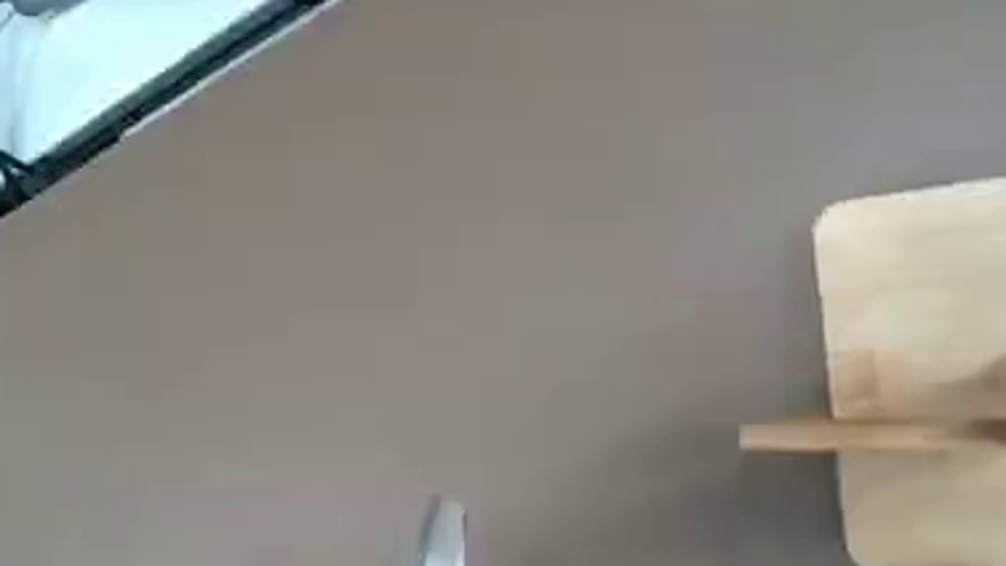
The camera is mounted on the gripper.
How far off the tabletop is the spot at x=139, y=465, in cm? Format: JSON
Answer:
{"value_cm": 0.0}
